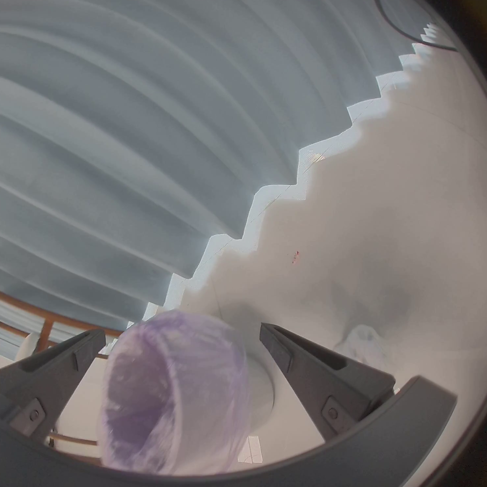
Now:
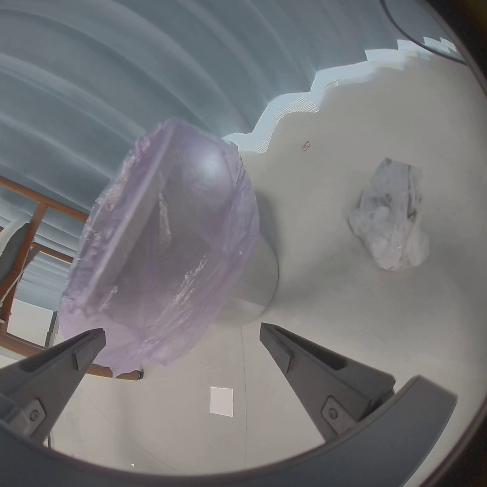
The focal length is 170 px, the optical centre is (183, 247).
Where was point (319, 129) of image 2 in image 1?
[307, 235]
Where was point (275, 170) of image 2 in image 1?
[267, 284]
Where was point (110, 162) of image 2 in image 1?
[107, 271]
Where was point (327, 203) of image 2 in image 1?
[315, 331]
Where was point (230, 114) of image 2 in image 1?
[216, 223]
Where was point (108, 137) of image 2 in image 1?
[101, 248]
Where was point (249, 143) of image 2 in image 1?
[238, 242]
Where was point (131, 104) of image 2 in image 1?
[118, 225]
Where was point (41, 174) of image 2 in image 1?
[40, 279]
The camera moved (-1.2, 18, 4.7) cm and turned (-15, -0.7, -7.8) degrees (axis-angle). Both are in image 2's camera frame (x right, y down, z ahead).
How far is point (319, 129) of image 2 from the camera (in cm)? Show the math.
Match in image 1: (307, 235)
Lens distortion: too large to triangulate
Depth ≈ 25.6 cm
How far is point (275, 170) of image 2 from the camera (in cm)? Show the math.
Match in image 1: (267, 284)
Lens distortion: too large to triangulate
Depth ≈ 32.3 cm
